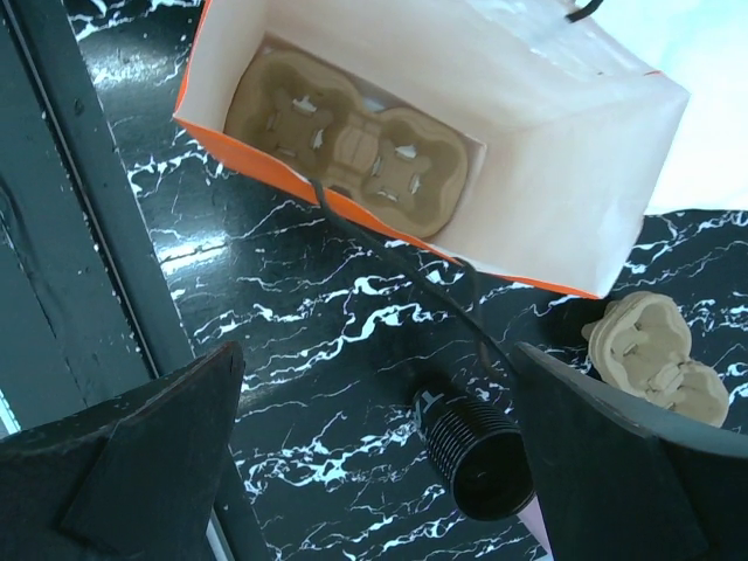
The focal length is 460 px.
Which is closest to the pincers, the brown cup carrier located at x=395, y=160 or the ribbed black cup located at x=473, y=443?
The ribbed black cup.
